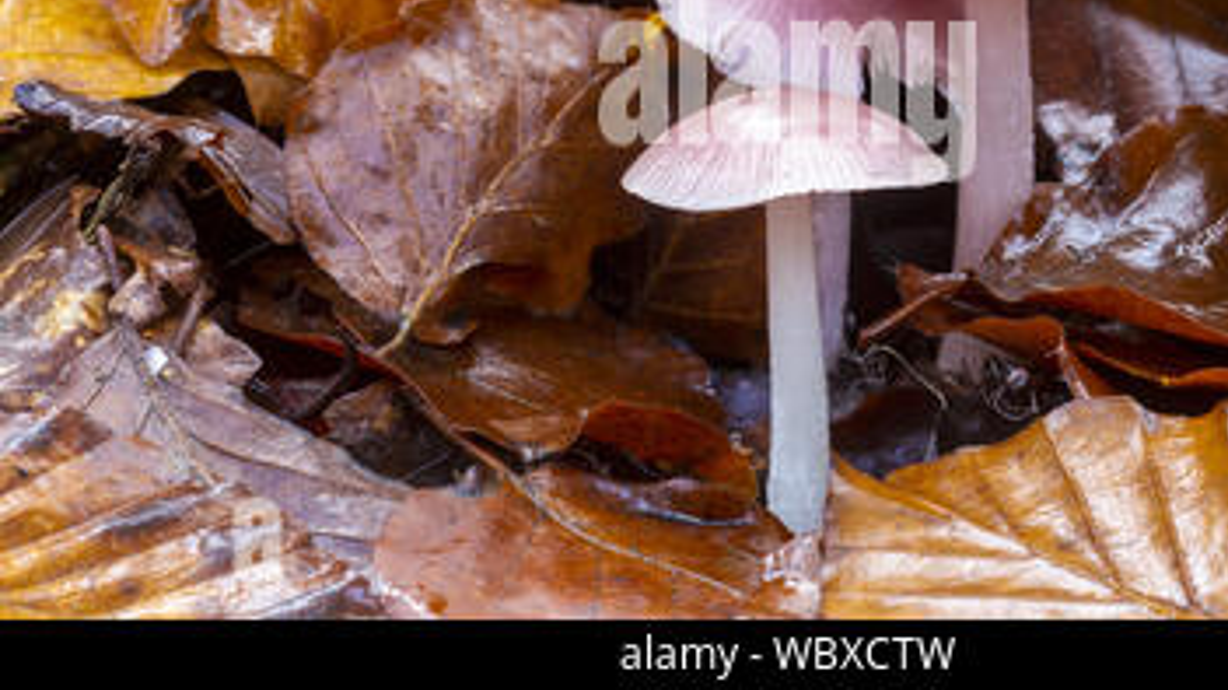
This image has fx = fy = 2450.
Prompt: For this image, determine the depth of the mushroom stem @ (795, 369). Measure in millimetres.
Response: ~223mm.

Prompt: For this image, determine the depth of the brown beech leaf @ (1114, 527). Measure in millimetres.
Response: ~200mm.

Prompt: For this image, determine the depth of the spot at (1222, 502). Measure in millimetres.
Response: ~200mm.

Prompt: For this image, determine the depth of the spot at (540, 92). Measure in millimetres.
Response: ~237mm.

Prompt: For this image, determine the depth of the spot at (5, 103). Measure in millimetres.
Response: ~232mm.

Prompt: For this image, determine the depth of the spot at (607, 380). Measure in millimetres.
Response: ~230mm.

